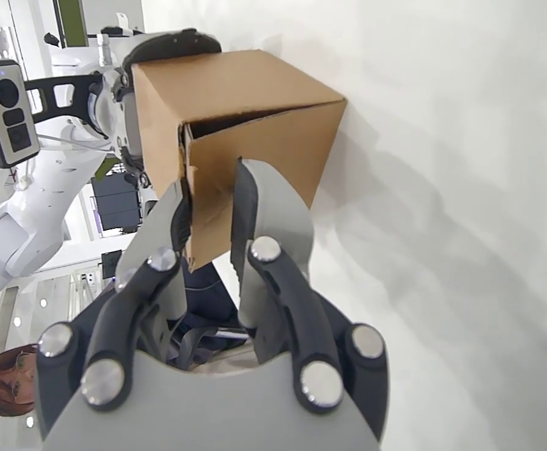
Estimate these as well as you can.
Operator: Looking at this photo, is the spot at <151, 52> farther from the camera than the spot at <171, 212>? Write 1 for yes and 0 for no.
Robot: 1
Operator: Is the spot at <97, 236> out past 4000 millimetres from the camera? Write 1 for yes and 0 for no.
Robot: 1
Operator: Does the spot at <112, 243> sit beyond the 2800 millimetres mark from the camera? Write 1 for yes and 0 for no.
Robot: 1
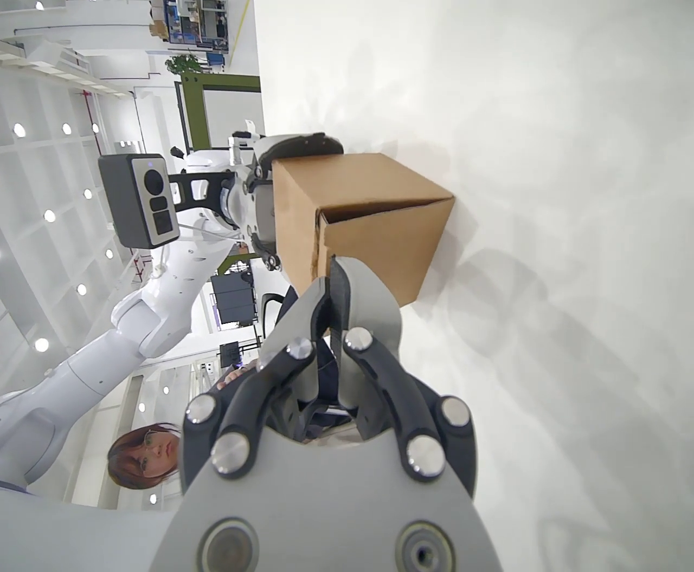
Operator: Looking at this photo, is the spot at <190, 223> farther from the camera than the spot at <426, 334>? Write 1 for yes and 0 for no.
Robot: 1
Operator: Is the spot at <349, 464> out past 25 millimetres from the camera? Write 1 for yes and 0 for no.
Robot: 1
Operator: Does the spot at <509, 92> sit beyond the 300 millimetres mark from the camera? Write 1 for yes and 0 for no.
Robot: 0
